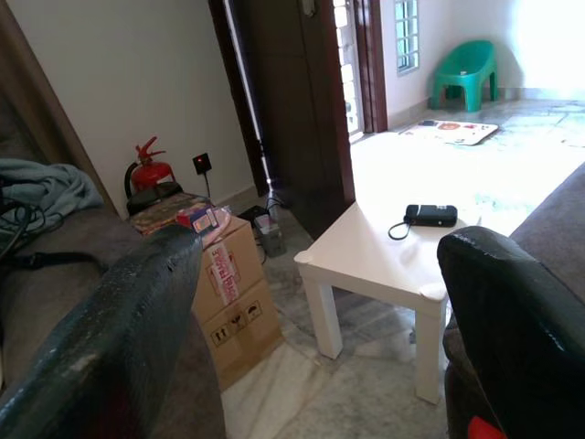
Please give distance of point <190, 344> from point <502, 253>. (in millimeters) I get 670mm.
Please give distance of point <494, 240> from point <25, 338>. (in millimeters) I get 652mm.
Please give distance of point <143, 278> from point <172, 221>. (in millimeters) I get 965mm.
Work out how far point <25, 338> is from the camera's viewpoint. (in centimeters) It's 53.5cm away.
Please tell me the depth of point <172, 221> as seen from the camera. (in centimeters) It's 98.6cm away.
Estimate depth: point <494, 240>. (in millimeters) Estimated at 87mm.
